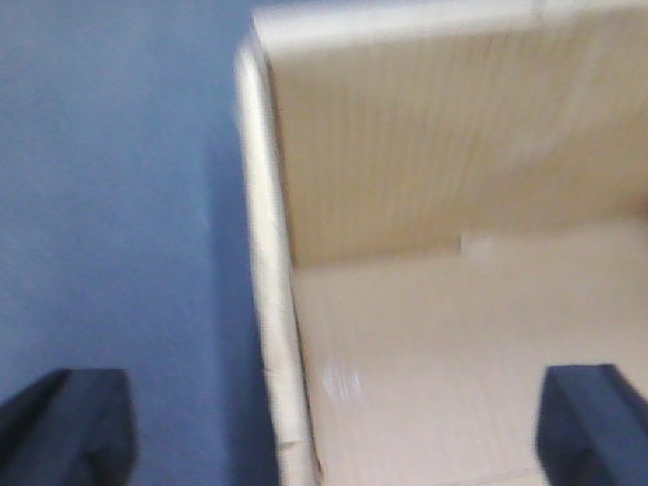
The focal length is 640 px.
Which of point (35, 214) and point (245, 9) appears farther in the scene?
point (245, 9)

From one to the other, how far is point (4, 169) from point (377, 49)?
1.203ft

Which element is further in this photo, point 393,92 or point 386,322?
point 386,322

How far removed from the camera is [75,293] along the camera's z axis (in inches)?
17.38

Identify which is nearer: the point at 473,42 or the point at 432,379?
the point at 473,42

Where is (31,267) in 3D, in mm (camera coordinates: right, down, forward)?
(-204, 17, 453)

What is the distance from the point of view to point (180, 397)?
1.319ft

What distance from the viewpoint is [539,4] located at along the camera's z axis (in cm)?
25.7

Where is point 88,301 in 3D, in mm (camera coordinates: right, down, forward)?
(-159, 39, 438)

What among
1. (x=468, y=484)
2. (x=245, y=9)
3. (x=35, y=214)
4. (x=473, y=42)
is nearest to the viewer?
(x=473, y=42)

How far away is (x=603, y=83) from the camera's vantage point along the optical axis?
29.3 centimetres

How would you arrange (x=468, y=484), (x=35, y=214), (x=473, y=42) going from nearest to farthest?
(x=473, y=42), (x=468, y=484), (x=35, y=214)

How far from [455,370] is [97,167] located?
12.20 inches

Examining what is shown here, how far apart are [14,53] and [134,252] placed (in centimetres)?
25.1

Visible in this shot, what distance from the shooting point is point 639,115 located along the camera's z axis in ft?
1.068

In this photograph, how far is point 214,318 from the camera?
0.432 metres

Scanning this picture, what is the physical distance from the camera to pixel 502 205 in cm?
37.3

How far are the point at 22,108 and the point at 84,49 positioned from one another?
80mm

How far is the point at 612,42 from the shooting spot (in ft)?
0.885

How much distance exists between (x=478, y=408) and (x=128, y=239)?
0.875 feet

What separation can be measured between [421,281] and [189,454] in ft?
0.581

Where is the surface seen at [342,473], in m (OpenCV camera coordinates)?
(0.010, 0.127, 0.359)

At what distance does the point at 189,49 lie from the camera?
57.5 centimetres
